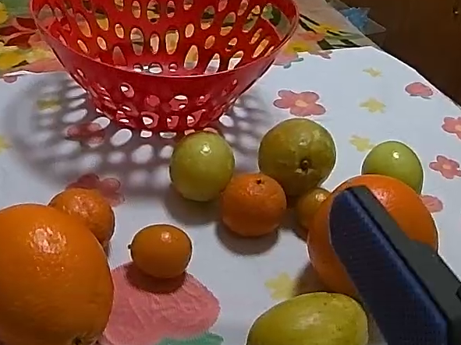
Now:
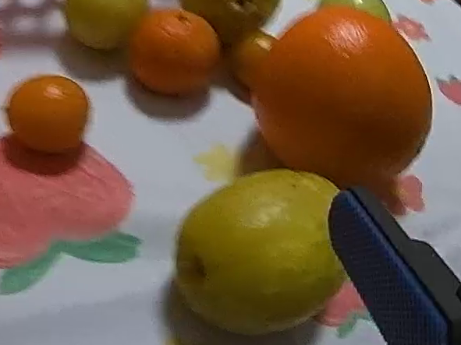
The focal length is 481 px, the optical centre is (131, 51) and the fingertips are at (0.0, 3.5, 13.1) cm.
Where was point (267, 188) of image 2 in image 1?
[308, 304]
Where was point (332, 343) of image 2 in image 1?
out of view
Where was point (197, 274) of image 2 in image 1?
out of view
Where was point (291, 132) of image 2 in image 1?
[333, 267]
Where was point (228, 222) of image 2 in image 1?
[280, 325]
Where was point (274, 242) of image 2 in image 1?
[309, 338]
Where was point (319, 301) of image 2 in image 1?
out of view
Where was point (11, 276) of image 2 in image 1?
out of view
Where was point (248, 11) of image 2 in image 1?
[308, 173]
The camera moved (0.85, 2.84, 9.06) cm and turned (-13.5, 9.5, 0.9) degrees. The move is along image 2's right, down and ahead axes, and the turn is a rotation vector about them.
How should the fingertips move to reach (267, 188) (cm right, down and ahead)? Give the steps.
Match in image 1: (308, 304)
Lens distortion: too large to triangulate
Estimated depth ≈ 14.4 cm
Right of the camera ≈ 4.3 cm
Down from the camera ≈ 4.4 cm
Offset = (right, down, depth) - fingertips = (4.3, 4.4, 14.4) - (0.0, 3.5, 13.1) = (4.3, 0.9, 1.3) cm
If I closed now, would that point be between the fingertips? maybe
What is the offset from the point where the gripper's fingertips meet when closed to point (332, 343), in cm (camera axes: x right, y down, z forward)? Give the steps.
Match in image 1: out of view, so can't triangulate
Estimated depth ≈ 14.8 cm
Right of the camera ≈ 7.8 cm
Down from the camera ≈ 11.3 cm
Offset = (right, down, depth) - fingertips = (7.8, 11.3, 14.8) - (0.0, 3.5, 13.1) = (7.8, 7.8, 1.7) cm
If I closed now, would that point be between the fingertips? no
